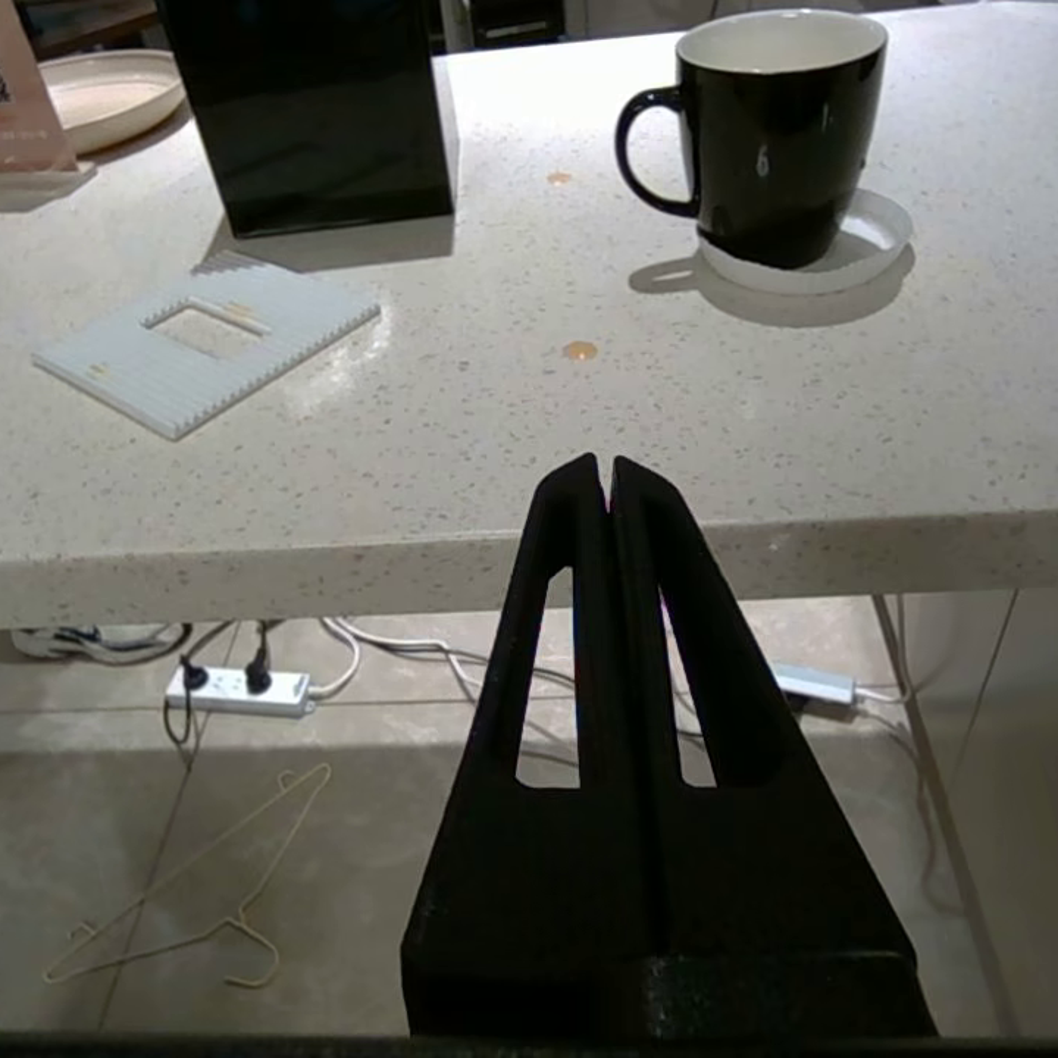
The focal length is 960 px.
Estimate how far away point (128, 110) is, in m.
0.666
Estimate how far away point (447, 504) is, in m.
0.349
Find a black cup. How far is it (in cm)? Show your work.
Location: (773, 97)
Endpoints: (635, 96), (864, 153)
Span in the image = sqrt((864 - 635)^2 + (153 - 96)^2) = 236 px
Physical span ≈ 10.6 cm
Depth = focal length * physical span / span in the image = 960 * 10.6 / 236 = 43.1 cm
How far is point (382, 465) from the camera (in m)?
0.372
